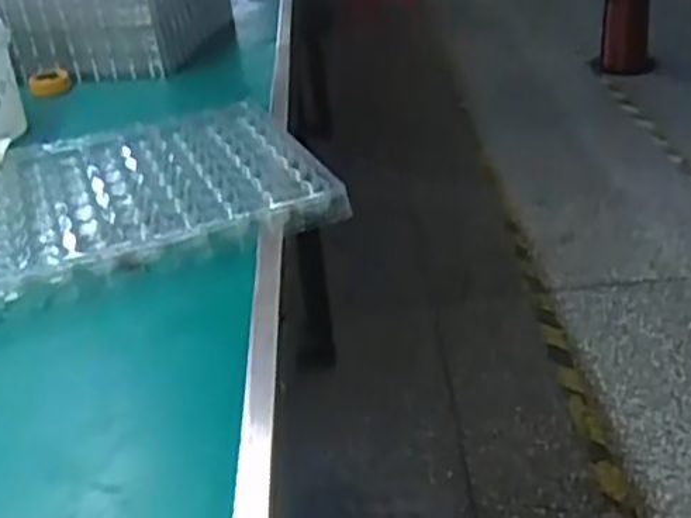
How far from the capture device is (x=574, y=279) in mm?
1917

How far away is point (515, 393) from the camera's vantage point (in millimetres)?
1591

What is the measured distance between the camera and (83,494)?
18.39 inches

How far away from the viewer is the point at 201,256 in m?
0.648

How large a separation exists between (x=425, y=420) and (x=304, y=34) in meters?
1.395

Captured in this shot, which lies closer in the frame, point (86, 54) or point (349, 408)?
point (86, 54)

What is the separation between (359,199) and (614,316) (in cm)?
83.8

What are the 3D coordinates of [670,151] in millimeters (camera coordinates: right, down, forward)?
(957, -317, 2541)

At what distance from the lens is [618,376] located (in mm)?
1608

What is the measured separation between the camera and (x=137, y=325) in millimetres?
603

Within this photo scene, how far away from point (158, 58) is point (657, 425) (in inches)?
40.27

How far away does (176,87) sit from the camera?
106.0 centimetres

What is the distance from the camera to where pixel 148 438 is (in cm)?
49.2

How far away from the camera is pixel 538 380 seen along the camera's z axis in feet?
5.326

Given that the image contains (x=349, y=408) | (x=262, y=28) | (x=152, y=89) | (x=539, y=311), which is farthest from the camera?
(x=539, y=311)

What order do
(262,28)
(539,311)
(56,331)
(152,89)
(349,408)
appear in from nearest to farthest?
(56,331) → (152,89) → (262,28) → (349,408) → (539,311)

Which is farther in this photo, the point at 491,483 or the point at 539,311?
the point at 539,311

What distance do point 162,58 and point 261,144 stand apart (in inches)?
13.71

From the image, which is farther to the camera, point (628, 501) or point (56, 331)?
point (628, 501)

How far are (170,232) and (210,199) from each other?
2.07 inches

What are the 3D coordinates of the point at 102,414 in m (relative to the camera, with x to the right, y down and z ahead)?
(-0.145, 0.093, 0.525)

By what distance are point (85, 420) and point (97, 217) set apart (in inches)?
8.39

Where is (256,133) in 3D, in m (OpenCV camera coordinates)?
(-0.082, -0.116, 0.810)
